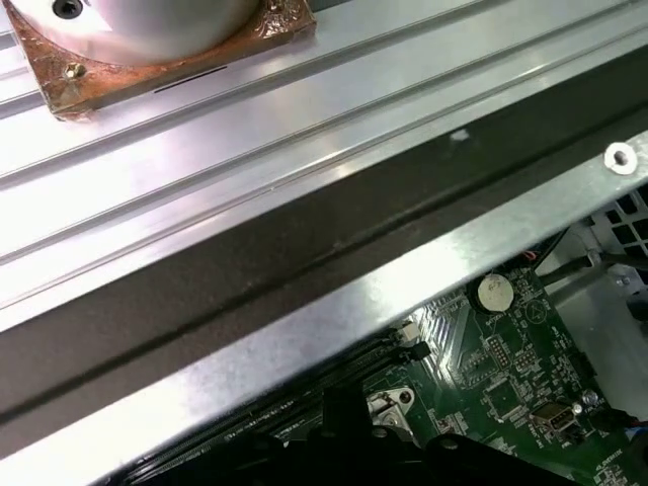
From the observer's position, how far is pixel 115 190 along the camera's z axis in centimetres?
21.3

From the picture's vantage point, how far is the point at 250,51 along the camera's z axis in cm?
23.7

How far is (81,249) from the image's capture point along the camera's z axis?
204 mm

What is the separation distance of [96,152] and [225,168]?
2.73 inches

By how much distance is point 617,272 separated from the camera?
0.24 meters

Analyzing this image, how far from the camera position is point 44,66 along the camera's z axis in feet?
0.70

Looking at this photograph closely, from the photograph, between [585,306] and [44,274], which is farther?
[585,306]

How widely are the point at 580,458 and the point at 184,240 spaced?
0.23 meters

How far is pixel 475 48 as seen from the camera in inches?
10.34

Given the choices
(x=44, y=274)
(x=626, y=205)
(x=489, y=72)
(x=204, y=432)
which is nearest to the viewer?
(x=204, y=432)

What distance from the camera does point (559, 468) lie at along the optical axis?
198 mm

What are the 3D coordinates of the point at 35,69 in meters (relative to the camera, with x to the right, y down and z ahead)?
(-0.153, -0.095, 0.212)

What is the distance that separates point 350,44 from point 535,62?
0.13m

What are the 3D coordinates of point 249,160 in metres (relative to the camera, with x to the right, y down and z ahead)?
(-0.041, -0.049, 0.227)

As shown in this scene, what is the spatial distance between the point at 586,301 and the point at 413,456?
18.8 cm

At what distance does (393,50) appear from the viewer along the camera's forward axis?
0.835ft

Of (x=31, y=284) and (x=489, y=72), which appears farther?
(x=489, y=72)

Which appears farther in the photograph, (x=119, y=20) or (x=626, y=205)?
(x=626, y=205)

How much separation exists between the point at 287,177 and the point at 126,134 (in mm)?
92

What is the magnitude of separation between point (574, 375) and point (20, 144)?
0.32m

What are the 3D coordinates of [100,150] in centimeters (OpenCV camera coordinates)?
(-12.0, -5.3, 21.7)

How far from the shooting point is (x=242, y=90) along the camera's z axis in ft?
0.77

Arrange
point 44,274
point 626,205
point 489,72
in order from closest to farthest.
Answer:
point 44,274 → point 626,205 → point 489,72
